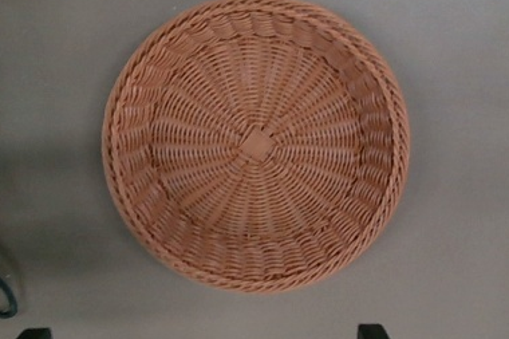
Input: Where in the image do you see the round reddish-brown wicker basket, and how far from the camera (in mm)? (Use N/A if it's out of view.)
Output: <255, 141>, 540mm
